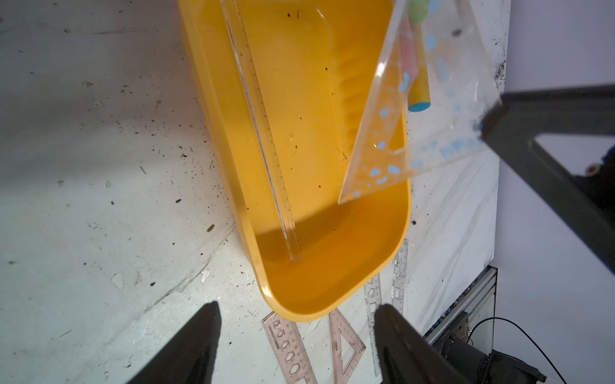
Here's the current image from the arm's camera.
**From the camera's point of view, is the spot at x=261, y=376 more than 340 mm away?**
no

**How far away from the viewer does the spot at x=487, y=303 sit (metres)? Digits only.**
0.631

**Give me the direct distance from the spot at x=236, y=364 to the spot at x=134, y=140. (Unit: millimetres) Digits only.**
197

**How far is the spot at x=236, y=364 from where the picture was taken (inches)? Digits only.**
8.1

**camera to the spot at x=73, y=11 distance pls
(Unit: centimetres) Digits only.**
12.1

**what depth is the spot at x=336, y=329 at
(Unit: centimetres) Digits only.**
28.2

